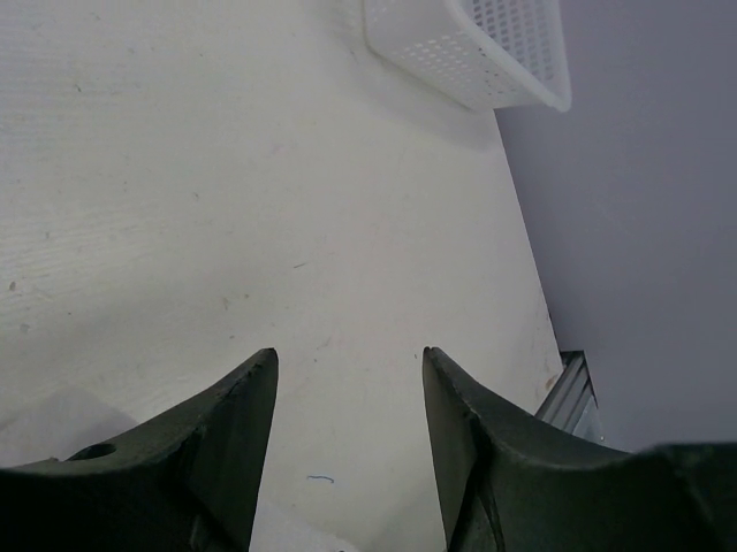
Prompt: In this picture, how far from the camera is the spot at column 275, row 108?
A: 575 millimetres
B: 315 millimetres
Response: B

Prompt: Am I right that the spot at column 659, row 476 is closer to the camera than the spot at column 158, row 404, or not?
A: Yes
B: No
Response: A

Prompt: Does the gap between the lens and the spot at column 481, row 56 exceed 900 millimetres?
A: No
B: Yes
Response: A

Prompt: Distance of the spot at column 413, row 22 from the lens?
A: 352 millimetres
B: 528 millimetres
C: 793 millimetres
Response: A

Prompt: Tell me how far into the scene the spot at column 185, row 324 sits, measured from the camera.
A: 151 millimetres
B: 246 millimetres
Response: B

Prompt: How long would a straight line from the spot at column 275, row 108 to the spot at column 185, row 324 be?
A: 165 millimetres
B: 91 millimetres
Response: A

